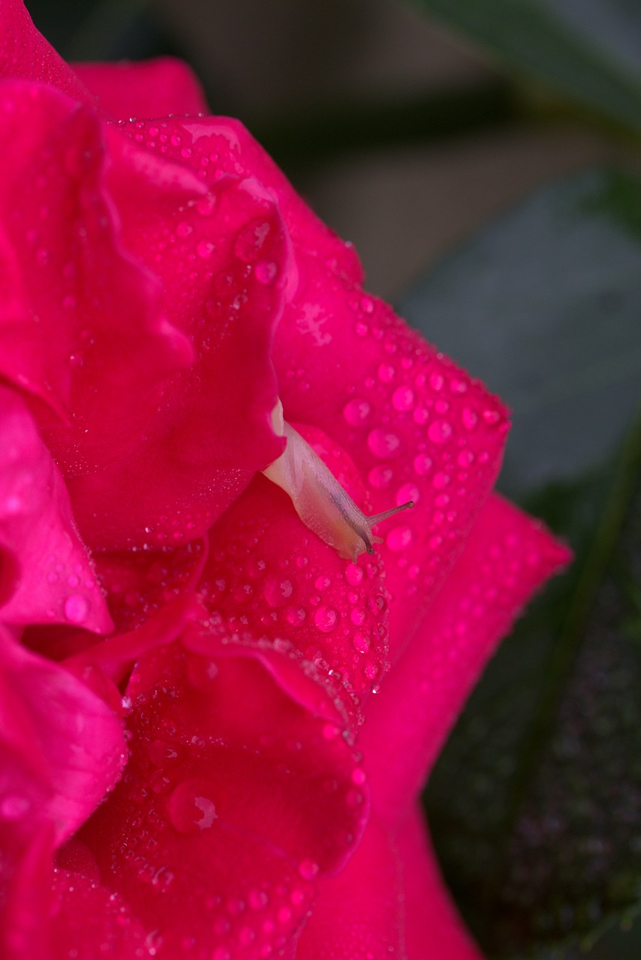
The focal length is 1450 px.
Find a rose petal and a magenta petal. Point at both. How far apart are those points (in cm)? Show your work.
Rose petal: at (370, 387), depth ≈ 11.1 cm
Magenta petal: at (223, 335), depth ≈ 9.7 cm
Gap across the image ≈ 1.1 cm
Depth gap = 11.1 - 9.7 = 1.4 cm
Total distance = sqrt(gap across the image^2 + depth gap^2) = sqrt(1.1^2 + 1.4^2) = 1.8 cm
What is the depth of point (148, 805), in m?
0.10
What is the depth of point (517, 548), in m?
0.14
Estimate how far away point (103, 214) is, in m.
0.09
